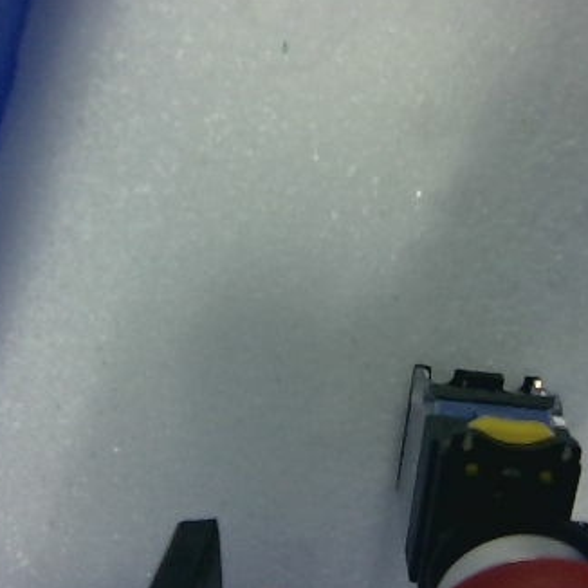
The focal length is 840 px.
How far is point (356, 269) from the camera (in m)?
0.181
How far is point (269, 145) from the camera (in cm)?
17.4
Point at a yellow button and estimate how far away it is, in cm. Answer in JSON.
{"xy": [505, 430], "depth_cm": 15.3}
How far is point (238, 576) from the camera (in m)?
0.199
